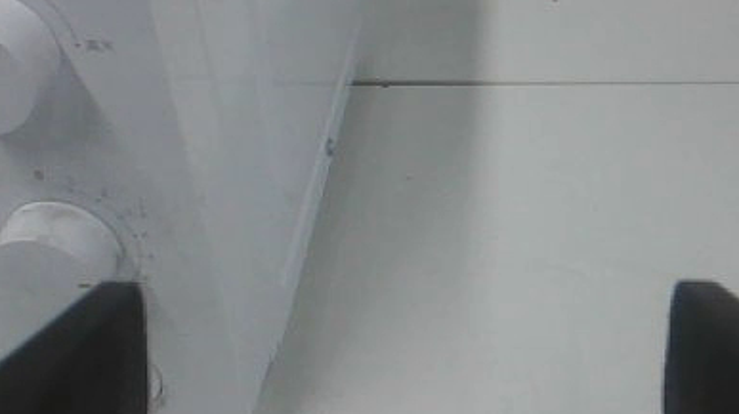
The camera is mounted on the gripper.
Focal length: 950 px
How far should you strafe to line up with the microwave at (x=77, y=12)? That's 8.4 cm to the left.
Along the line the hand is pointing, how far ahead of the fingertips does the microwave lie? Something like 14.6 cm.
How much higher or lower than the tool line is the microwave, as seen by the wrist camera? 0.3 cm up.
